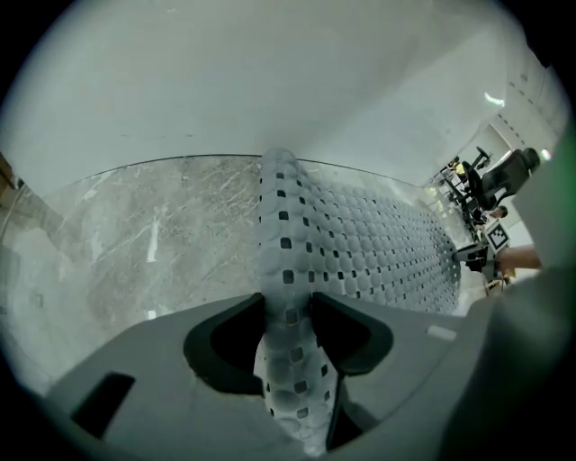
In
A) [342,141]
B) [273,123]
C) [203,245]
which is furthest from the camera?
[342,141]

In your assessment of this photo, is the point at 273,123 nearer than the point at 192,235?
No

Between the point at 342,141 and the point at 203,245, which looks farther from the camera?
the point at 342,141

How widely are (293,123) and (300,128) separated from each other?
1.4cm

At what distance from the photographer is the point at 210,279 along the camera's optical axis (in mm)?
124

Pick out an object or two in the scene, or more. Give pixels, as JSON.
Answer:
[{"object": "mat", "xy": [379, 242]}, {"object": "white wall", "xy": [269, 81]}]

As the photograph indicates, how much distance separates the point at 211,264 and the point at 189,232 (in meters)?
0.05

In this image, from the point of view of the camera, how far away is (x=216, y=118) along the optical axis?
0.490 ft

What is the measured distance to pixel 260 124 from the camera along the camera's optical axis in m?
0.17

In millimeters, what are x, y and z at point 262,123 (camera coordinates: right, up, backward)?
(-38, 156, -174)

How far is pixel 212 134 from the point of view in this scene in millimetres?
168

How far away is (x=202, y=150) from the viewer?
18.3 centimetres

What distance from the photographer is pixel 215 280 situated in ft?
0.41

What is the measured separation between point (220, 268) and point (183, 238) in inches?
2.21

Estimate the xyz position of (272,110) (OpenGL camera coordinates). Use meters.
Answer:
(-0.022, 0.168, -0.159)

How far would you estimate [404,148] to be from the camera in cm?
26.0

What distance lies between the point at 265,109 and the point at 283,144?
0.07 m

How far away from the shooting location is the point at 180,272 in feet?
0.38
